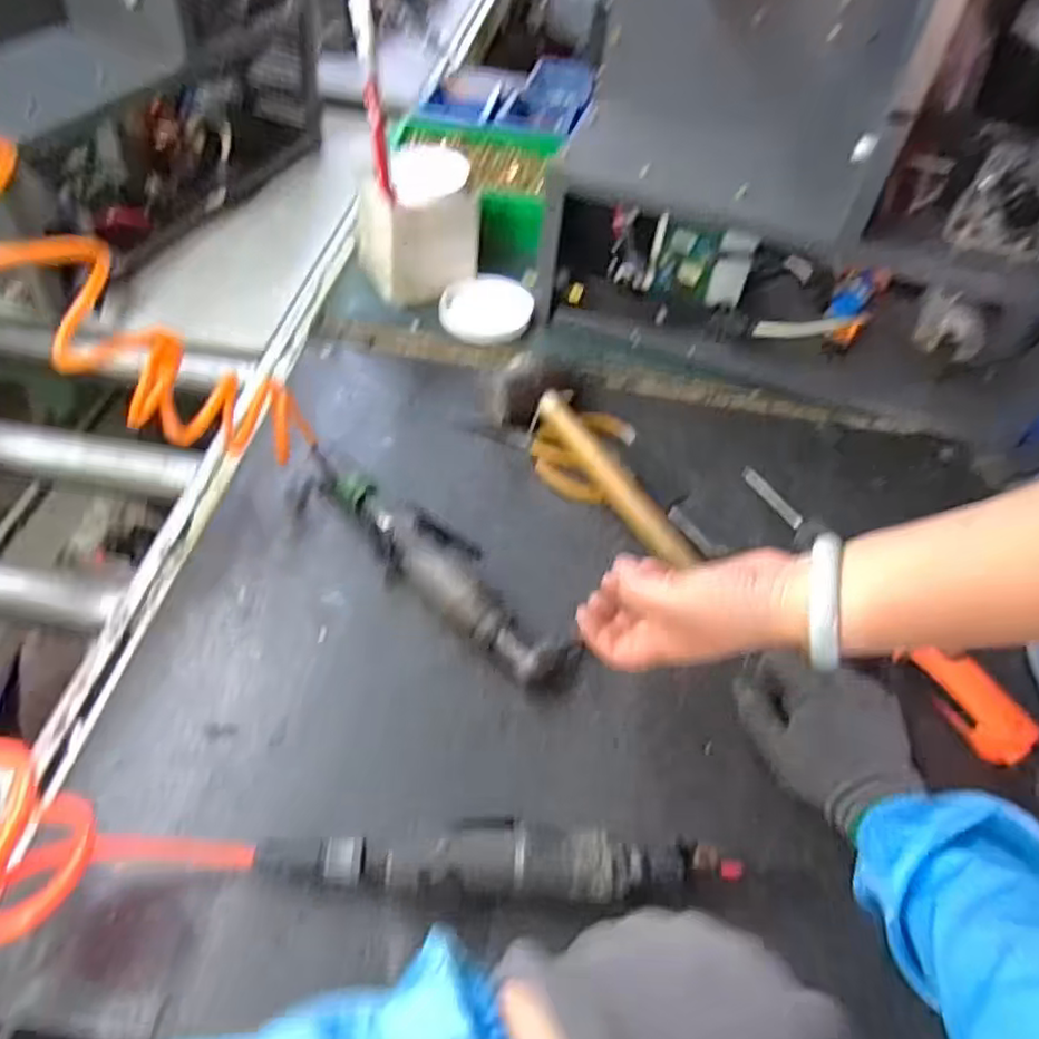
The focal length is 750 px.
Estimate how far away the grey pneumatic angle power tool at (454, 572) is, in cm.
61.4
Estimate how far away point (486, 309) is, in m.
0.813
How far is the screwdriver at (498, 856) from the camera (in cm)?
46.6
